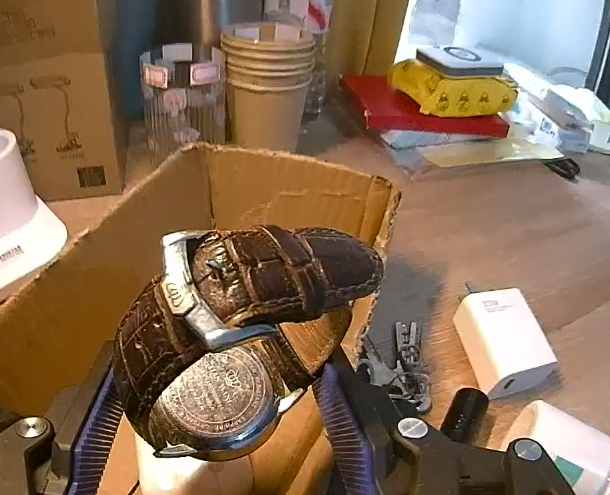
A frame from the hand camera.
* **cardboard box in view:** 1
